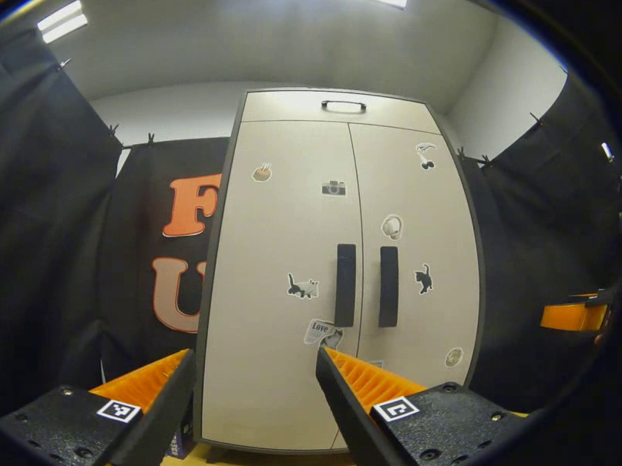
Prompt: When you look at this photo, can you tell me which of the two, the spot at x=240, y=253 or the spot at x=62, y=175, is positioned farther away from the camera that took it?
Response: The spot at x=62, y=175.

Prompt: i need the depth for the tall pale cabinet near x=267, y=244
Measure in cm.
Response: 41.9 cm.

Prompt: For the log: distance between the spot at x=171, y=316 and the tall pale cabinet near x=267, y=244, in cm?
Response: 68.0 cm.

Prompt: please estimate depth for the spot at x=230, y=323
Measure in cm.
Response: 36.5 cm.

Prompt: Assess if the spot at x=385, y=287 is at a larger distance from the camera than the spot at x=189, y=223.
Response: Nope.

Prompt: How far does the spot at x=64, y=266 lie from the point of view of this shot, in cm?
Response: 50.2 cm.

Prompt: what is distance of the spot at x=171, y=316 to the camera
Measure in cm.
Response: 79.0 cm.

